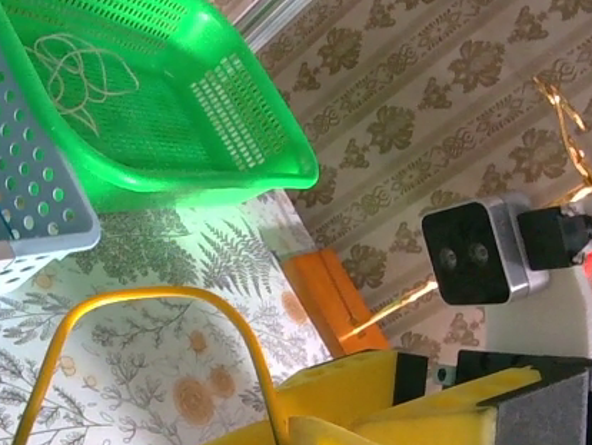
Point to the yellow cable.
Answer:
[160,291]

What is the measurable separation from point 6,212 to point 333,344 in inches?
15.12

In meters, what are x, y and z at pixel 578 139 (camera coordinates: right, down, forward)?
(0.335, -0.098, 0.673)

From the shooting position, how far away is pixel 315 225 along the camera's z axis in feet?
2.728

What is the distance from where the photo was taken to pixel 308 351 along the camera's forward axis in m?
0.589

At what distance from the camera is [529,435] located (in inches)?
5.60

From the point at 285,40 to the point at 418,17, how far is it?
203mm

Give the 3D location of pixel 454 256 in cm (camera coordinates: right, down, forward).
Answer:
(6.4, 1.4, 22.7)

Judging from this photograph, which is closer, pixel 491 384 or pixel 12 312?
pixel 491 384

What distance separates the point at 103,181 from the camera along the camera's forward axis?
1.194ft

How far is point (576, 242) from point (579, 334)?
0.106ft

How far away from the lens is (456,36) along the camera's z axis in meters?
0.738

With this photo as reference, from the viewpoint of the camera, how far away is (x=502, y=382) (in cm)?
16.4

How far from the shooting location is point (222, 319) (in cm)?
50.4

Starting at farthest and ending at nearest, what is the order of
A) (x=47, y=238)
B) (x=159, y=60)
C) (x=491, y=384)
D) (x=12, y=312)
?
(x=159, y=60) > (x=12, y=312) > (x=47, y=238) > (x=491, y=384)

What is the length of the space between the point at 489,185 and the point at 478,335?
7.61 inches

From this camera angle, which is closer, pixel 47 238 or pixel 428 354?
pixel 47 238

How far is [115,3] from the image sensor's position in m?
0.563
